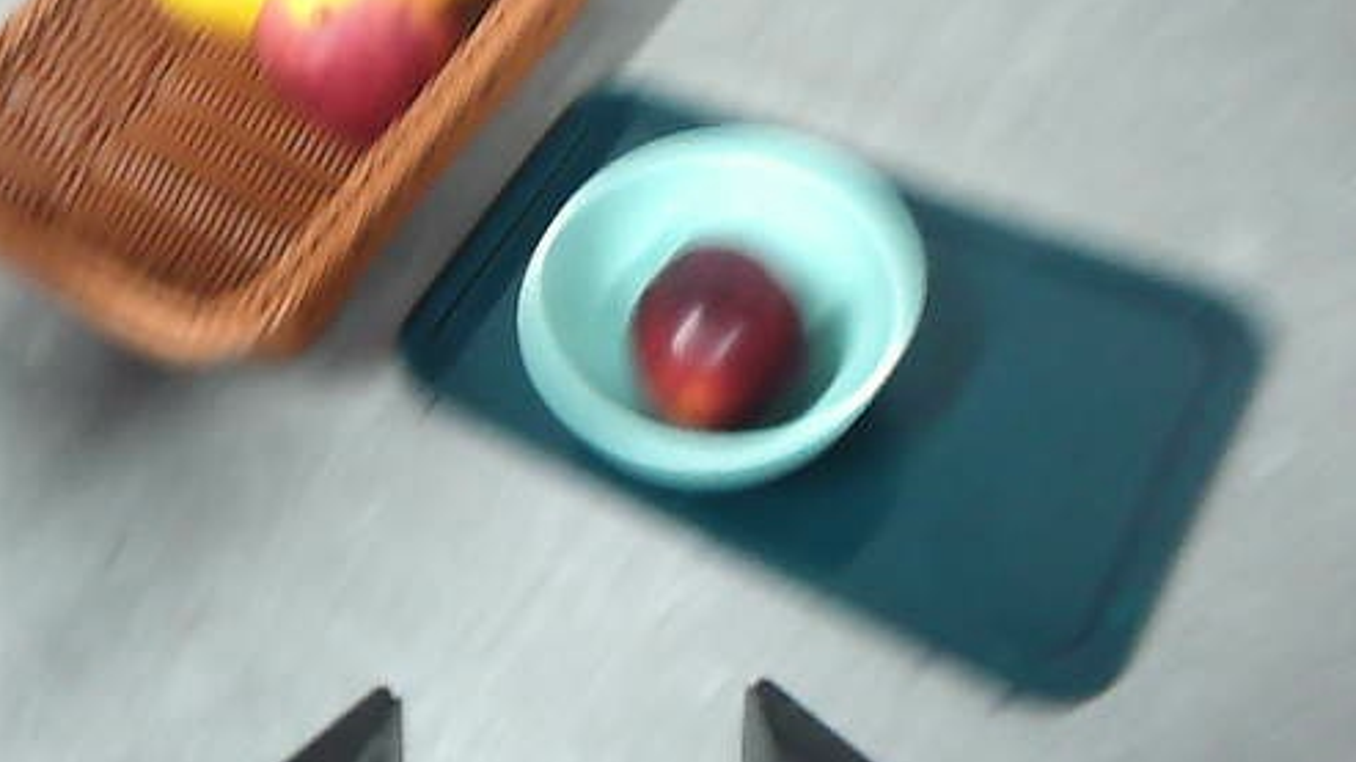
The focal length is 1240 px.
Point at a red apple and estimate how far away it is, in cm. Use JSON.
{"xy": [353, 42], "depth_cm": 44.9}
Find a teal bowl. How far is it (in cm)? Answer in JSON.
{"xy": [848, 243], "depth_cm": 40.5}
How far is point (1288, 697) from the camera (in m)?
0.357
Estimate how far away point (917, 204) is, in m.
0.456
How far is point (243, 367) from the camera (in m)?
0.474
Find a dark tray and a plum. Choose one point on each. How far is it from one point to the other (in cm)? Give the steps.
Dark tray: pixel (1071, 460), depth ≈ 39.8 cm
Plum: pixel (719, 336), depth ≈ 37.6 cm
Offset in the image plane ≈ 12.1 cm
Depth offset = 39.8 - 37.6 = 2.2 cm
Straight-line distance = √(offset in the image plane² + depth offset²) = √(12.1² + 2.2²) = 12.3 cm
